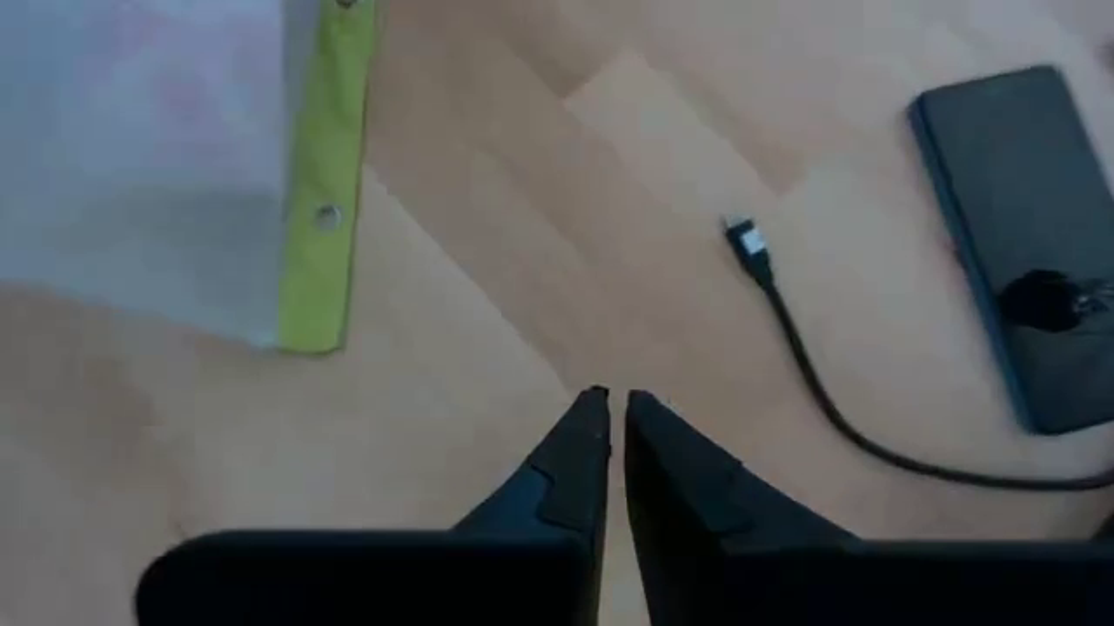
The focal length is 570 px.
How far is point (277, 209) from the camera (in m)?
0.241
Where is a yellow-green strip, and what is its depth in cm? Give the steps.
Position in the image: (331, 115)
Edge pixels: (293, 172), (359, 178)
Apparent size = √((359 − 293)² + (178 − 172)²) = 66 px
Actual size ≈ 2.8 cm
Depth = focal length × actual size / apparent size = 570 × 2.8 / 66 = 24.2 cm
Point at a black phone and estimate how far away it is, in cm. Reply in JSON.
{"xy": [1006, 150], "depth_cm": 25.4}
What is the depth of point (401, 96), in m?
0.253
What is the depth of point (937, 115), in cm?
25.6
